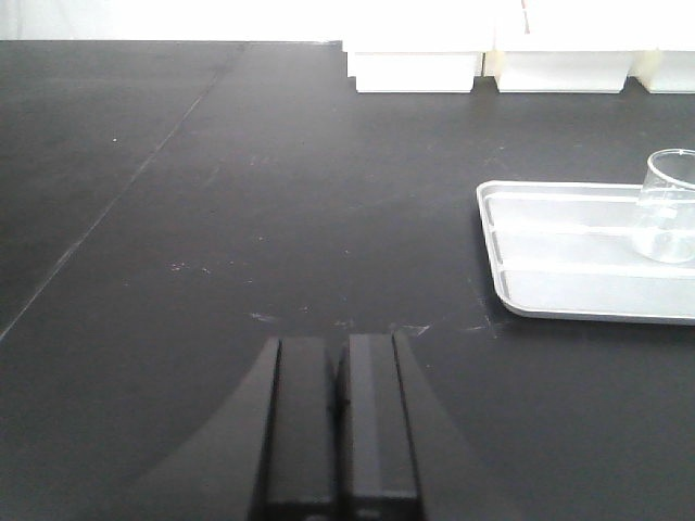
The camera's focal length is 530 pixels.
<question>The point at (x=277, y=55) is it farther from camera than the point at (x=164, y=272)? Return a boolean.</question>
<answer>True</answer>
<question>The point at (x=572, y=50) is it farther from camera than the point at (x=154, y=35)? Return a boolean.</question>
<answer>False</answer>
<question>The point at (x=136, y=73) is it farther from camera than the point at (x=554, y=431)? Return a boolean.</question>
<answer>True</answer>
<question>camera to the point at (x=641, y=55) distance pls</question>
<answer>Approximately 23.3 inches.</answer>
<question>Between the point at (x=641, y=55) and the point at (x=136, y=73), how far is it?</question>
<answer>About 24.5 inches, straight-line.</answer>
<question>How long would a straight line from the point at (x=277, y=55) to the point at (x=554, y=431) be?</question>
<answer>25.5 inches or so.</answer>
